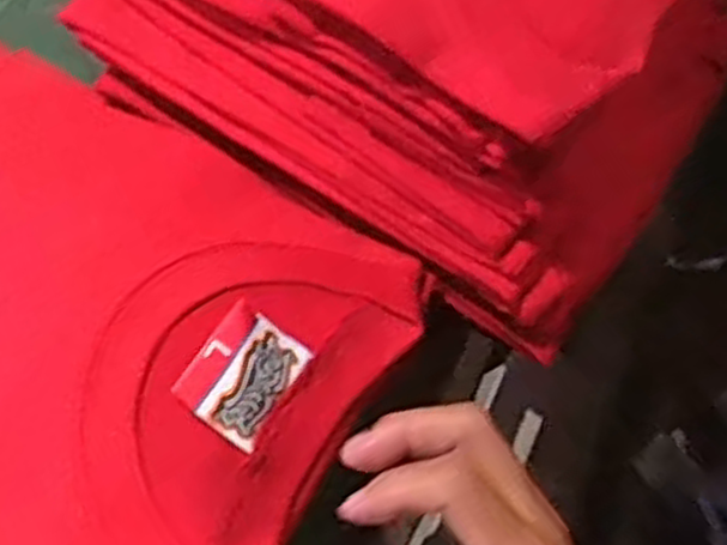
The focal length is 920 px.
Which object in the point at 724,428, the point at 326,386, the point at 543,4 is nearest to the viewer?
the point at 543,4

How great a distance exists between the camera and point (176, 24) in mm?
443

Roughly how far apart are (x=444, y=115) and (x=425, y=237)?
0.226 feet

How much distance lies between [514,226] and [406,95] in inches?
2.88

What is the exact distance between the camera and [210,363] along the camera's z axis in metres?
0.370

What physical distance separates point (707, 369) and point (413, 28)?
3.982ft

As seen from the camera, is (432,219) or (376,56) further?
(432,219)

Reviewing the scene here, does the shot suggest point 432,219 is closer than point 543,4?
No

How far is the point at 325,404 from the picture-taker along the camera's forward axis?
386 mm

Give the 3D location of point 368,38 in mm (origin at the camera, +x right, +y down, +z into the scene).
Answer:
(1, -96, 370)

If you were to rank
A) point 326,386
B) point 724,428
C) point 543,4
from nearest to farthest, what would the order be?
1. point 543,4
2. point 326,386
3. point 724,428

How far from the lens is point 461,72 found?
0.350 metres

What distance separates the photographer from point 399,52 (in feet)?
1.185

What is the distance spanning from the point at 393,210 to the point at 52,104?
19.7 centimetres

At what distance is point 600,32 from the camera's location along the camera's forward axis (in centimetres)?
34.5

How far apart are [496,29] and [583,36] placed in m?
0.032

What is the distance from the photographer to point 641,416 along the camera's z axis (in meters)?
1.590

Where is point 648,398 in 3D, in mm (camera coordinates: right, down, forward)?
(454, 196, 1574)

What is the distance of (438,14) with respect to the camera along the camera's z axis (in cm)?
35.6

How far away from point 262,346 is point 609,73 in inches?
6.69

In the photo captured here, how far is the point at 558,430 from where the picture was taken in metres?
1.671

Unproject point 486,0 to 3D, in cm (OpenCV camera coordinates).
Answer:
(4.7, -10.6, 35.2)

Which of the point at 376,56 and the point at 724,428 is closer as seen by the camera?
the point at 376,56
